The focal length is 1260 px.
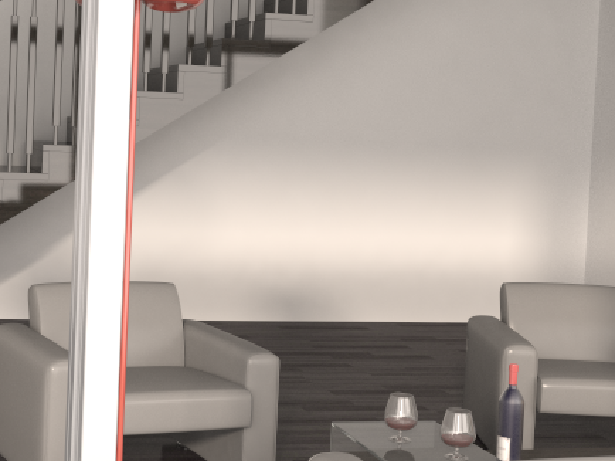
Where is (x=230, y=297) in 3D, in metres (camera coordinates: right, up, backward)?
(-0.56, -0.48, -9.03)

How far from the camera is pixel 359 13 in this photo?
914 cm

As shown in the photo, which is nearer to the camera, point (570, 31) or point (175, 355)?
point (175, 355)

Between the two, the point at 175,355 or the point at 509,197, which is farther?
the point at 509,197

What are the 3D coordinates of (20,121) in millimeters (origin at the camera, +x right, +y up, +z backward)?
(-1961, 745, -8431)

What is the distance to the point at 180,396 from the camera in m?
4.65

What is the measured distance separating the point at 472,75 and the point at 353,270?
1.69 m

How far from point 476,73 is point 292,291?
2128 millimetres

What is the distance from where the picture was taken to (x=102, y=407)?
6.38 feet

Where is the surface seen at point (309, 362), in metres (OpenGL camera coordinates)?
(0.01, -0.79, -7.64)

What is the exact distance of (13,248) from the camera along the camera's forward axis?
8.50m

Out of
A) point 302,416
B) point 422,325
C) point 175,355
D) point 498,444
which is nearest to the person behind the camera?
point 498,444

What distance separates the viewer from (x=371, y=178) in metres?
9.29

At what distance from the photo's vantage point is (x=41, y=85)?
8.45 m

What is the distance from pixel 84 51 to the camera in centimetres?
198

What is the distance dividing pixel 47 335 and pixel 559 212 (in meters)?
5.59

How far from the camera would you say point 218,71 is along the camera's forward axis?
782 cm

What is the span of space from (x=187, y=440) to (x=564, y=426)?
2045mm

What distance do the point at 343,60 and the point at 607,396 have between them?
14.1 feet

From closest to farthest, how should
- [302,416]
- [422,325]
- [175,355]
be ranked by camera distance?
[175,355]
[302,416]
[422,325]

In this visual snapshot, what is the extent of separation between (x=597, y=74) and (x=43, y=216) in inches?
170

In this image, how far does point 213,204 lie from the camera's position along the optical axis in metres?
8.93

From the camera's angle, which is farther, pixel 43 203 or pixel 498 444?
pixel 43 203
